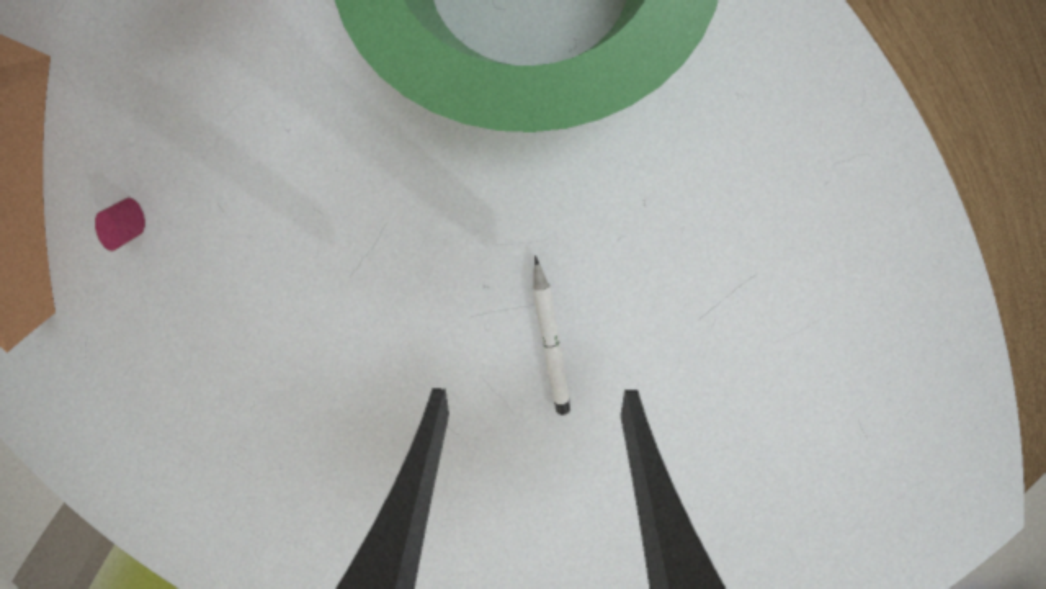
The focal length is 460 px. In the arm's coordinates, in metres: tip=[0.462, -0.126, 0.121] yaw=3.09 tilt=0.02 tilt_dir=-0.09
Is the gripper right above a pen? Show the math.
Pen: at (551, 339)
Spot straight below the gripper: (538, 323)
Offset right in the image ≈ 0.007 m
Offset up in the image ≈ -0.004 m
Image right, in the arm's axes = (cos(yaw), sin(yaw)) = (cos(3.09), sin(3.09)) = (-0.999, 0.052)
Image up, in the arm's axes = (-sin(yaw), cos(yaw)) = (-0.052, -0.999)
Move = offset right × image right + offset up × image up = 0.007 × (-0.999, 0.052) + (-0.004) × (-0.052, -0.999) = (-0.007, 0.004) m
Target = tip + move = (0.462, -0.126) + (-0.007, 0.004) = (0.455, -0.122) m
Distance to move = √((-0.007)² + 0.004²) = 0.008 m
Lined up (within 0.02 m)? 0.008 < 0.02, so yes
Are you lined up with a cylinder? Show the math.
Cylinder: at (120, 223)
Spot straight below the gripper: (538, 323)
Offset right in the image ≈ -0.222 m
Offset up in the image ≈ 0.065 m
Image right, in the arm's axes = (cos(yaw), sin(yaw)) = (cos(3.09), sin(3.09)) = (-0.999, 0.052)
Image up, in the arm's axes = (-sin(yaw), cos(yaw)) = (-0.052, -0.999)
Move = offset right × image right + offset up × image up = -0.222 × (-0.999, 0.052) + 0.065 × (-0.052, -0.999) = (0.218, -0.076) m
Target = tip + move = (0.462, -0.126) + (0.218, -0.076) = (0.680, -0.202) m
Distance to move = √(0.218² + (-0.076)²) = 0.231 m
Lined up (within 0.02 m)? 0.231 ≥ 0.02, so no
